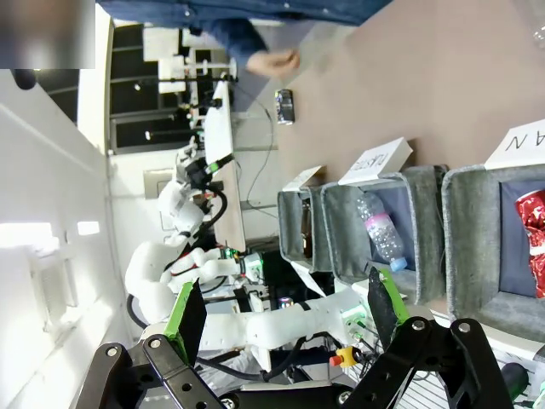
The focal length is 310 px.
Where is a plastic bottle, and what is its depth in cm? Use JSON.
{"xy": [381, 229], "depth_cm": 56.6}
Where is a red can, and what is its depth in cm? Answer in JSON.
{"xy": [530, 204], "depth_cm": 24.8}
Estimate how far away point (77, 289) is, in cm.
278.9
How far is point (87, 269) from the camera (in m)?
3.152
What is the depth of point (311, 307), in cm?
86.9
